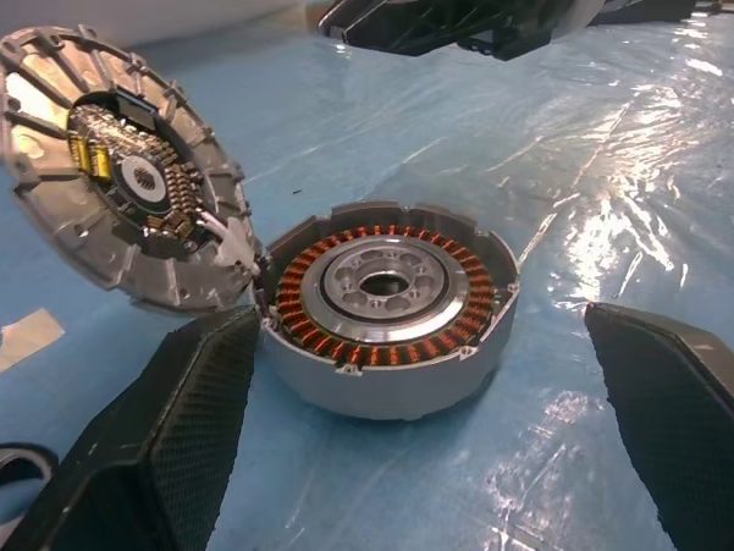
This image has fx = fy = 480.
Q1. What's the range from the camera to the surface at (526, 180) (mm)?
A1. approximately 310 millimeters

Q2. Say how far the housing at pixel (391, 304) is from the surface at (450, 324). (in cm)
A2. approximately 2.1 centimeters

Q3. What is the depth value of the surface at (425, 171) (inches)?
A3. approximately 12.6 inches

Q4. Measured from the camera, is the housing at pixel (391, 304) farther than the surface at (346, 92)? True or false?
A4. false

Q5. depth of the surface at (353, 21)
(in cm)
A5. approximately 18.0 centimeters

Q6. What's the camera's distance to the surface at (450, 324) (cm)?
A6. approximately 15.6 centimeters

